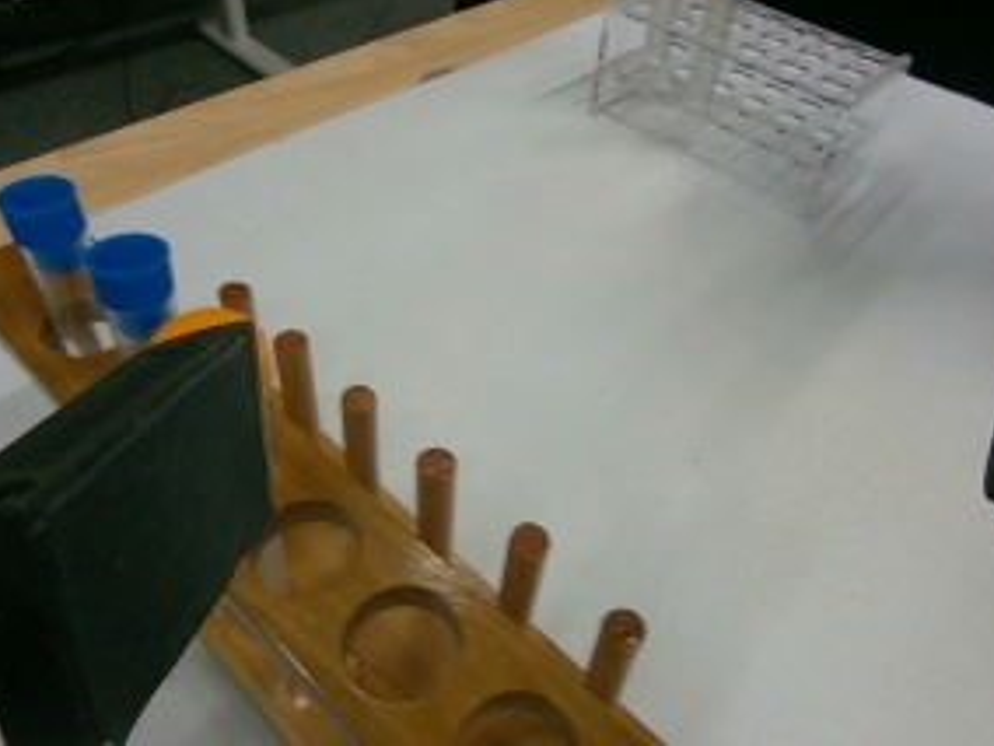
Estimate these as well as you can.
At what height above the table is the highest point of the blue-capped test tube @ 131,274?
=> 121 mm
